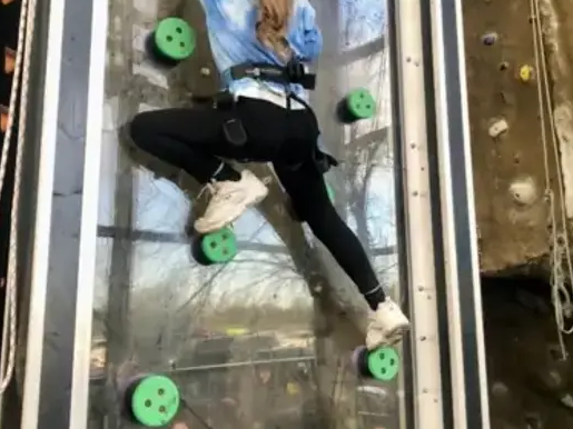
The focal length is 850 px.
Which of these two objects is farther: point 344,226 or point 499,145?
point 499,145

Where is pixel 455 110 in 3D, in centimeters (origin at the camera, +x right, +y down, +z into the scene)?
(29, -18, 145)

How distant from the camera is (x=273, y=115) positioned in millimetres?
1277

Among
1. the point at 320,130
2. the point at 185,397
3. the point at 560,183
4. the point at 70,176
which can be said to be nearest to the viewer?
the point at 70,176

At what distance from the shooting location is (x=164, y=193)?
125 centimetres

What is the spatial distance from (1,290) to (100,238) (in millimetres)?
147

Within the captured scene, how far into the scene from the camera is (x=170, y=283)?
1251mm

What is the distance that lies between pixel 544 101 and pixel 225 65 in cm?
92

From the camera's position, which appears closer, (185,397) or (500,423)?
(185,397)

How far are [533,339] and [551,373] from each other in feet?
0.29

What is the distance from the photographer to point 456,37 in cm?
148

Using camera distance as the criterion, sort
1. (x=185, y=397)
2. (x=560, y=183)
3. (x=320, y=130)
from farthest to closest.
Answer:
(x=560, y=183), (x=320, y=130), (x=185, y=397)

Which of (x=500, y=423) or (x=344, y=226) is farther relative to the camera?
(x=500, y=423)

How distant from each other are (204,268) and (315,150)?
26cm

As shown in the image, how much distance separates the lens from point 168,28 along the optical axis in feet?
4.10

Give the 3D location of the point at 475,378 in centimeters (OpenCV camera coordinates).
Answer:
(31, 27, 138)

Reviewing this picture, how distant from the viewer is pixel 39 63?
1.01 meters

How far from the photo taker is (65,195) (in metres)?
0.97

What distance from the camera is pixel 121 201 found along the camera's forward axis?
46.5 inches

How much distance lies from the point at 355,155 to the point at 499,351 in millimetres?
881

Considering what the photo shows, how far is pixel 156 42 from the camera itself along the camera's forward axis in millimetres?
1238

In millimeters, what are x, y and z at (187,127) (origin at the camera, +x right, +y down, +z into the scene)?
(-141, -125, 1211)

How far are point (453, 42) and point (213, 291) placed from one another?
0.61 m
